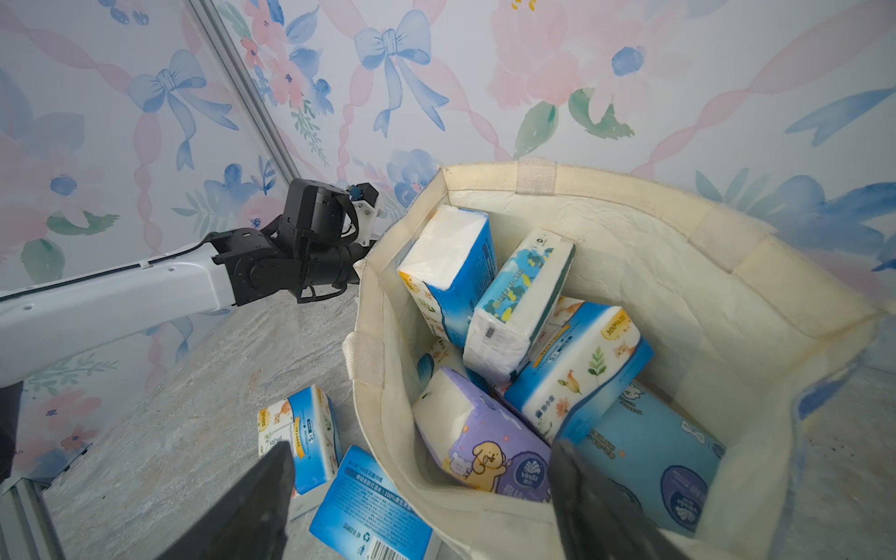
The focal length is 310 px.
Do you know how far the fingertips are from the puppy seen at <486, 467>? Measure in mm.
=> Estimated at 160 mm.
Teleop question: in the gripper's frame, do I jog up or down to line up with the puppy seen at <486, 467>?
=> Go down.
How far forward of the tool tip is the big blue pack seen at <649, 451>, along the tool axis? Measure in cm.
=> 13.5 cm forward.
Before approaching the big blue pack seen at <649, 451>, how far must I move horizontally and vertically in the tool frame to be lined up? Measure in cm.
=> Move 20.7 cm right and 17.7 cm down.
